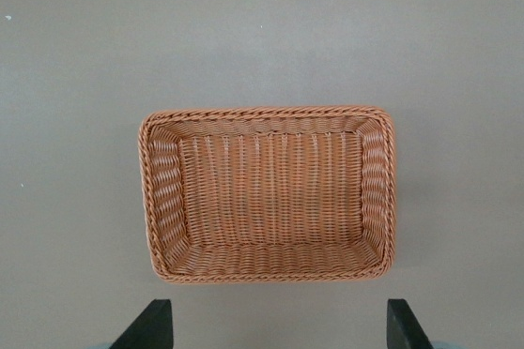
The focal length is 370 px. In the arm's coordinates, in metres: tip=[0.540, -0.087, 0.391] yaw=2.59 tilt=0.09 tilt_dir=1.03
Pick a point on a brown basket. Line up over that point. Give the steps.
Brown basket: pixel (261, 194)
Where the gripper would land: (296, 167)
Error right in the image: about -0.054 m
Error up in the image: about -0.040 m
Image right, in the arm's axes = (cos(yaw), sin(yaw)) = (cos(2.59), sin(2.59)) = (-0.852, 0.524)
Image up, in the arm's axes = (-sin(yaw), cos(yaw)) = (-0.524, -0.852)
Move = error right * image right + error up * image up = -0.054 * (-0.852, 0.524) + (-0.040) * (-0.524, -0.852) = (0.067, 0.006) m
Target = tip + move = (0.540, -0.087) + (0.067, 0.006) = (0.607, -0.081) m
Distance to move = sqrt(0.067^2 + 0.006^2) = 0.067 m
Lined up already (within 0.02 m)? 0.067 >= 0.02, so no
